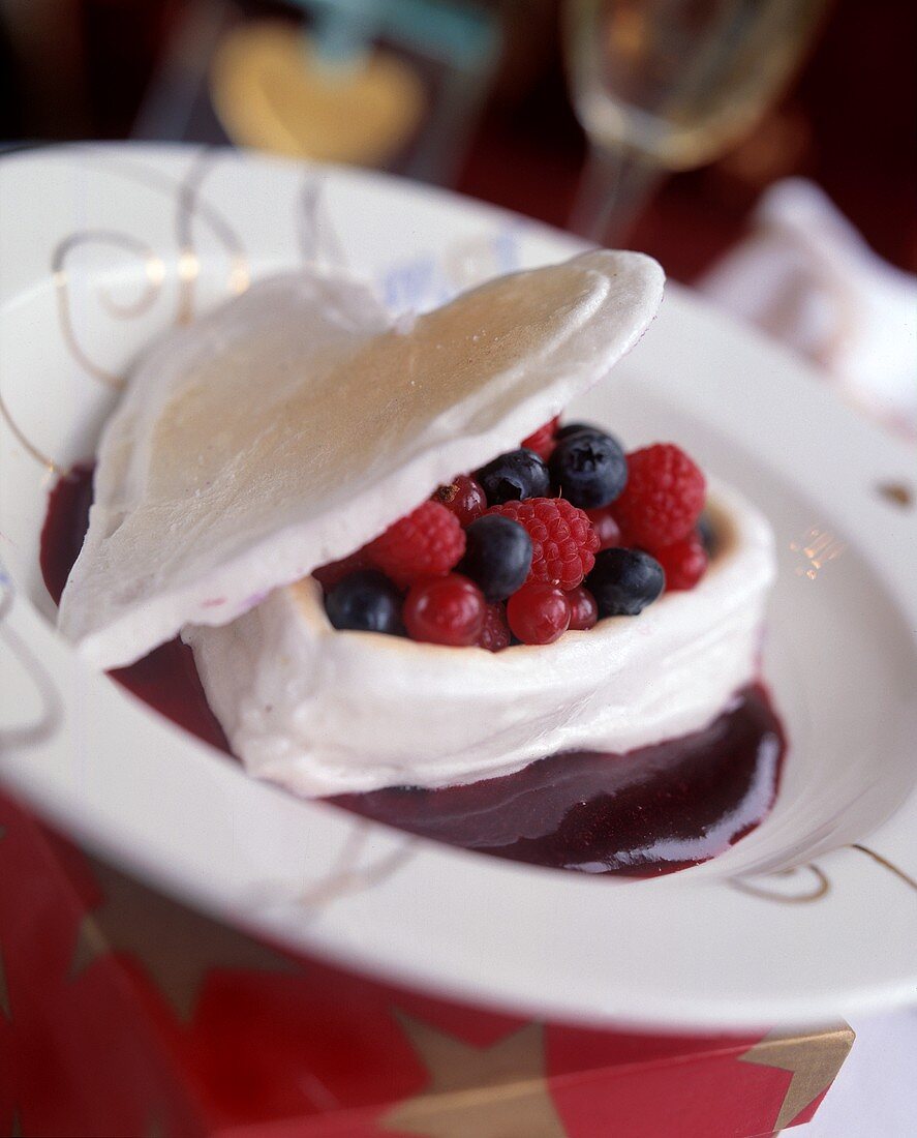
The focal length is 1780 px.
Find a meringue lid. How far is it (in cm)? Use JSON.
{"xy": [324, 432], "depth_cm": 30.0}
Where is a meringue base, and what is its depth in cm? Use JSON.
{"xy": [478, 692], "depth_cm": 29.0}
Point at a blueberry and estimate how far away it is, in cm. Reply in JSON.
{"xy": [496, 556], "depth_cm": 28.9}
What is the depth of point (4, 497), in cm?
31.0
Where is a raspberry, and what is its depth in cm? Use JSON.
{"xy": [554, 539], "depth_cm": 30.2}
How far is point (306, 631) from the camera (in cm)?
28.2
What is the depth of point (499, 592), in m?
0.29
